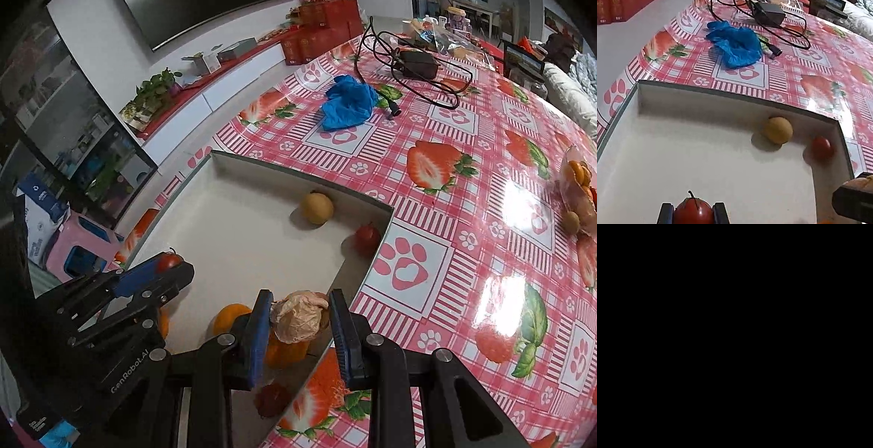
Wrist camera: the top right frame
which is nearer, the small red tomato at (x=694, y=221) or pixel (x=695, y=149) small red tomato at (x=694, y=221)
Estimate the distance from the camera to pixel (x=865, y=94). [centimetres] Digits only. 34.4
Checking: how far is pixel (x=726, y=61) from my camera right now in centimetres? Digits only. 30.5
For this image, is the camera closer to pixel (x=826, y=76) or not, when compared with pixel (x=782, y=83)? (Y/N) N.
Pixel (x=744, y=155) is how far from the camera in centimetres? Digits only. 19.6
Camera distance of pixel (x=857, y=154) in centimetres? Digits only. 23.1
